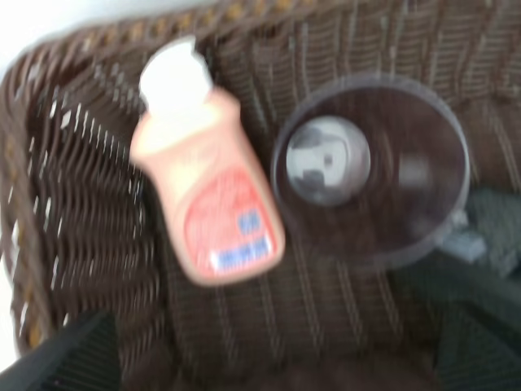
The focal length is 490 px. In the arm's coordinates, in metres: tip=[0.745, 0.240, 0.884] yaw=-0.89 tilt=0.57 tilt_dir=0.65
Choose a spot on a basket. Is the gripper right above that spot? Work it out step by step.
Basket: pixel (85, 248)
Where the gripper would land: (265, 297)
Error right in the picture ≈ -0.079 m
Error up in the picture ≈ 0.024 m
Picture right, in the arm's axes = (cos(yaw), sin(yaw)) = (cos(-0.89), sin(-0.89)) = (0.629, -0.777)
Picture up, in the arm's axes = (-sin(yaw), cos(yaw)) = (0.777, 0.629)
Move = error right × picture right + error up × picture up = -0.079 × (0.629, -0.777) + 0.024 × (0.777, 0.629) = (-0.031, 0.076) m
New position = tip + move = (0.745, 0.240) + (-0.031, 0.076) = (0.714, 0.316) m
Distance to move = √((-0.031)² + 0.076²) = 0.082 m
Lined up (within 0.02 m)? 0.082 ≥ 0.02, so no
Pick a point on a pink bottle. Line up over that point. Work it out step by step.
Pink bottle: pixel (190, 146)
Where the gripper would land: (265, 297)
Error right in the picture ≈ -0.032 m
Error up in the picture ≈ 0.065 m
Picture right, in the arm's axes = (cos(yaw), sin(yaw)) = (cos(-0.89), sin(-0.89)) = (0.629, -0.777)
Picture up, in the arm's axes = (-sin(yaw), cos(yaw)) = (0.777, 0.629)
Move = error right × picture right + error up × picture up = -0.032 × (0.629, -0.777) + 0.065 × (0.777, 0.629) = (0.030, 0.066) m
New position = tip + move = (0.745, 0.240) + (0.030, 0.066) = (0.775, 0.306) m
Distance to move = √(0.030² + 0.066²) = 0.072 m
Already lined up (within 0.02 m)? 0.072 ≥ 0.02, so no
